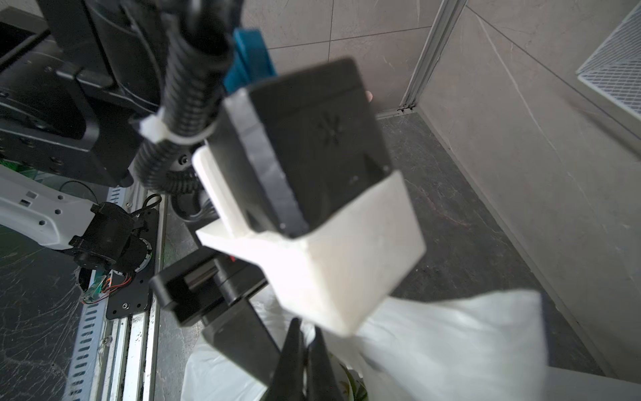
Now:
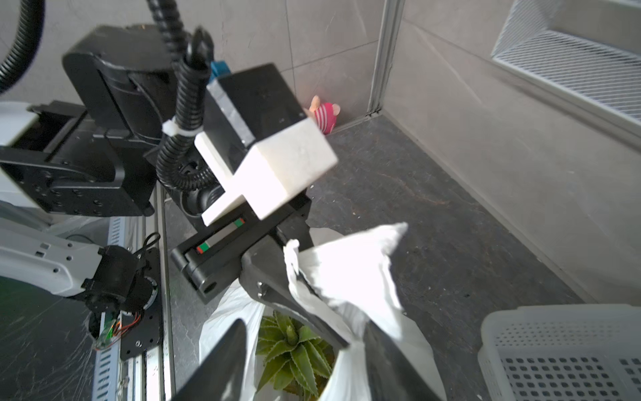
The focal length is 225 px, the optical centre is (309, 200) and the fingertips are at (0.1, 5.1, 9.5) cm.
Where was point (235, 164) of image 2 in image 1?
[257, 226]
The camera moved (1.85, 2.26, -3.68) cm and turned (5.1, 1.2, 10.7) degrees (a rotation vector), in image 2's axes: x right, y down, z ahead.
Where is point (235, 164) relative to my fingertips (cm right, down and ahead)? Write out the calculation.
Match in image 1: (257, 226)
Lens distortion: small
Corrected for the turn = (257, 226) rotated by (-5.1, -1.2, -10.7) degrees = (259, 257)
Shift in y = 257 - 164 = 93 px
Pixels from centre = 257 - 200 = 57 px
Depth = (focal length * move down - pixels from centre * move ahead) / shift = (225 * 2.26 - 57 * (-3.68)) / 93 = (508.5 - (-209.76)) / 93 = 718.26 / 93 = 7.7 cm
Right of the camera = (x - centre x) * depth / focal length = (235 - 309) * 7.7 / 225 = -2.5 cm
Down from the camera = (y - centre y) * depth / focal length = (164 - 200) * 7.7 / 225 = -1.2 cm
From the fingertips = (right, down, depth) - fingertips = (-2.5, -1.2, 7.7) - (0.1, 5.1, 9.5) = (-2.6, -6.3, -1.8) cm
Between the fingers? no
